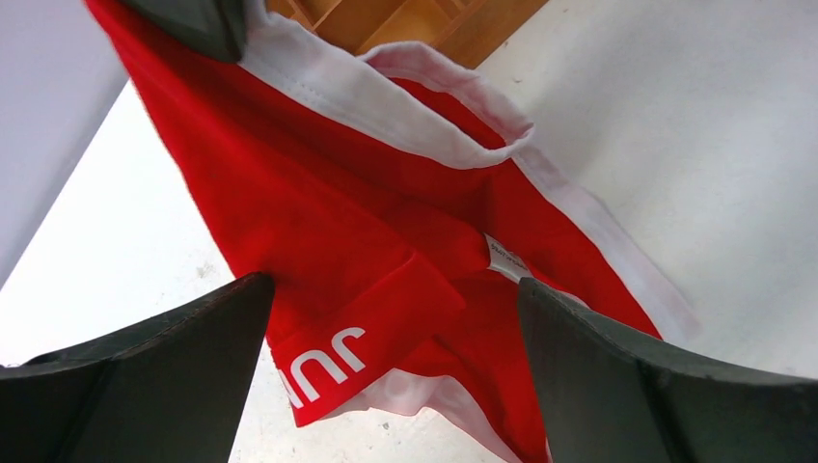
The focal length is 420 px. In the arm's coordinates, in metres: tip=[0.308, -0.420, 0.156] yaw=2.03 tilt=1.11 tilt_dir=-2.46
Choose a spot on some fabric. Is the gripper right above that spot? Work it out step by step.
Fabric: at (379, 192)
Going straight down, the gripper lands at: (392, 284)
Error right in the picture ≈ -0.005 m
Error up in the picture ≈ 0.035 m
Picture right, in the arm's axes = (cos(yaw), sin(yaw)) = (cos(2.03), sin(2.03)) = (-0.443, 0.896)
Picture up, in the arm's axes = (-sin(yaw), cos(yaw)) = (-0.896, -0.443)
Move = error right × picture right + error up × picture up = -0.005 × (-0.443, 0.896) + 0.035 × (-0.896, -0.443) = (-0.029, -0.020) m
Goal = tip + move = (0.308, -0.420) + (-0.029, -0.020) = (0.279, -0.440) m
Distance to move = √((-0.029)² + (-0.020)²) = 0.035 m
Lined up (within 0.02 m)? 0.035 ≥ 0.02, so no
